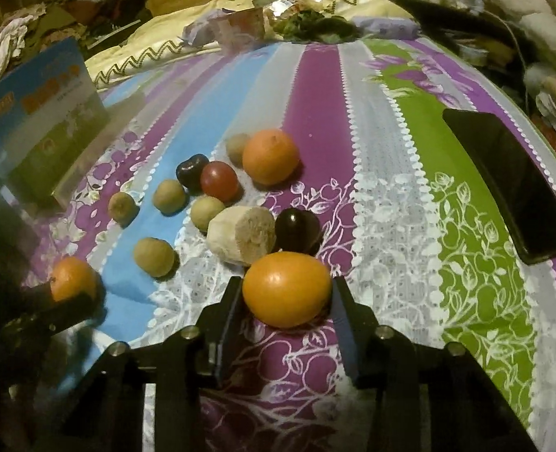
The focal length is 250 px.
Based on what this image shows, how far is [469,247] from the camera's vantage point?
11.1cm

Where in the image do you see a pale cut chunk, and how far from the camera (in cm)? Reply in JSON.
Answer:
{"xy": [242, 233], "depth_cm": 12.3}

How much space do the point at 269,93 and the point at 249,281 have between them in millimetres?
242

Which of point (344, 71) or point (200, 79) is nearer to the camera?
point (344, 71)

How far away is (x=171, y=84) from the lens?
38.8cm

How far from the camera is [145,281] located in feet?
0.486

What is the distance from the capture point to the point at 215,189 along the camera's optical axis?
0.166m

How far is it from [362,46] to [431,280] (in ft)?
1.386

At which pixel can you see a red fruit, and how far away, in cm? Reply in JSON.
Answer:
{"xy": [219, 179], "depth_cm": 16.6}

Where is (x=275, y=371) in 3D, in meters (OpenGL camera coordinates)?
(-0.002, -0.068, -0.103)

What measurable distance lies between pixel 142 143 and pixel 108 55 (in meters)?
1.132

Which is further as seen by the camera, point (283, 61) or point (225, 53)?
point (225, 53)

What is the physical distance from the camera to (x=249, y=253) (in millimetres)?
124

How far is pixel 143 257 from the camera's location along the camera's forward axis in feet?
0.453

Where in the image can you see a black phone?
(507,181)

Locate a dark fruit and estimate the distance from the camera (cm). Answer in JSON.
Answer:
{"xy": [297, 229], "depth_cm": 12.7}

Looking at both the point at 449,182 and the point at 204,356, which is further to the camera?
the point at 449,182

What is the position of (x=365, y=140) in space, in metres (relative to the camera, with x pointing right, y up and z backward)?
(0.070, 0.068, -0.183)

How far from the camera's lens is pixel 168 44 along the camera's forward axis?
525mm

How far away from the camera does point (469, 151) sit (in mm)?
150

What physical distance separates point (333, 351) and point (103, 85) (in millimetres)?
952
